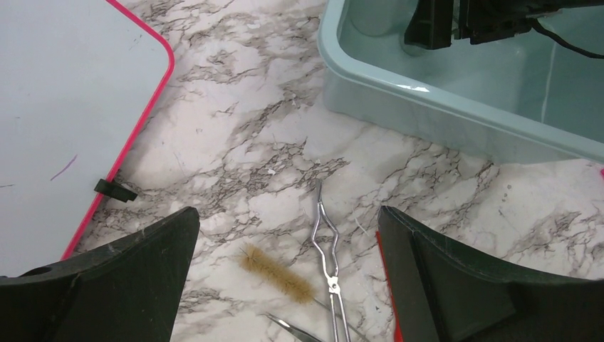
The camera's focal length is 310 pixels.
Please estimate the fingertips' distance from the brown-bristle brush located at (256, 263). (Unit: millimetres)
190 millimetres.
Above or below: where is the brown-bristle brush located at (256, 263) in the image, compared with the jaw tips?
Below.
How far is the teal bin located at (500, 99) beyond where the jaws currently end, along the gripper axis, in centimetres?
24.3 centimetres.
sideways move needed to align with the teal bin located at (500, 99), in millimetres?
Right: 260 millimetres.
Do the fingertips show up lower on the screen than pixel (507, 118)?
Yes.
